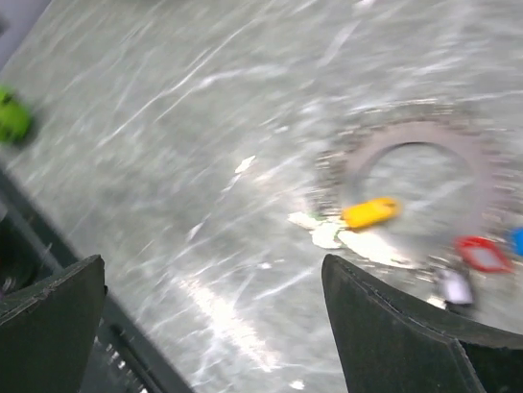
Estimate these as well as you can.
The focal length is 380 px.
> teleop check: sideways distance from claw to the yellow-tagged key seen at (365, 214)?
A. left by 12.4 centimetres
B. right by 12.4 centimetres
B
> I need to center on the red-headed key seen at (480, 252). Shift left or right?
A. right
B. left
A
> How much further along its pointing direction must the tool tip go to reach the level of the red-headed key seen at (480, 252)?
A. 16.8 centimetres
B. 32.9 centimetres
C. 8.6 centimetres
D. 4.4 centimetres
C
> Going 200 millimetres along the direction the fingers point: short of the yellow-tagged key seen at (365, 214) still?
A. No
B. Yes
A
